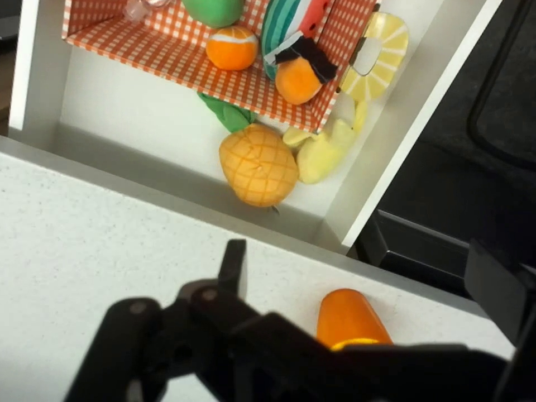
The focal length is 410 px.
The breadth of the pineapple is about 8.2 centimetres.
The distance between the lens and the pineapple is 45.5 centimetres.
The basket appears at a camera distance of 40.7 centimetres.
